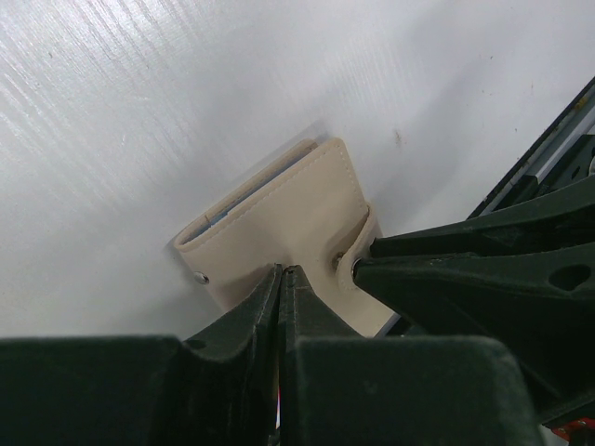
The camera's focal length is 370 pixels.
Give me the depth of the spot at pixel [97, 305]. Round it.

Approx. 13cm

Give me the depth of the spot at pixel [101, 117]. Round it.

Approx. 11cm

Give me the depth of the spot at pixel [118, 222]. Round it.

Approx. 12cm

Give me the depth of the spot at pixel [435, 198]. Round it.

Approx. 22cm

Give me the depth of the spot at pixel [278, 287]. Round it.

Approx. 13cm

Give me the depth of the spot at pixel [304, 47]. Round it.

Approx. 15cm

